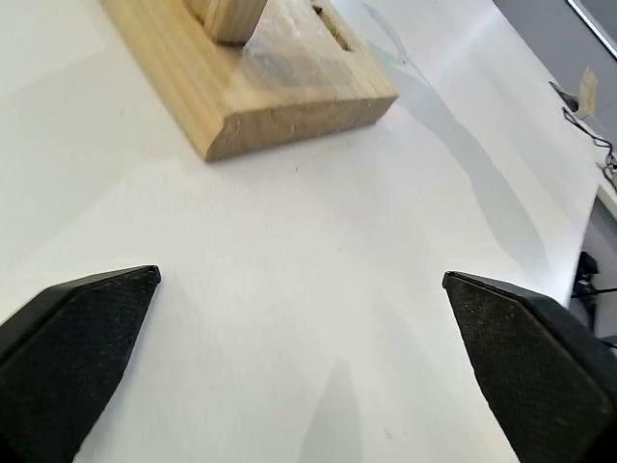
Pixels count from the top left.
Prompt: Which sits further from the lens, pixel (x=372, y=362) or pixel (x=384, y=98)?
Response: pixel (x=384, y=98)

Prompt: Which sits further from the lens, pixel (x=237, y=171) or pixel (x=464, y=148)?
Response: pixel (x=464, y=148)

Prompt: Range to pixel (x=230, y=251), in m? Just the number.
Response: 0.116

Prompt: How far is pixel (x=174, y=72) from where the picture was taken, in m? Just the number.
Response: 0.123

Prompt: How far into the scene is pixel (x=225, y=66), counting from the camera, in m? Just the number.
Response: 0.127

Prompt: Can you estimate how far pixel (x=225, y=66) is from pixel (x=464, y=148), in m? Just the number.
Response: 0.238

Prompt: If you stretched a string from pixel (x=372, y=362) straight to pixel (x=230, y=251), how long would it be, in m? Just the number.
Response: 0.077

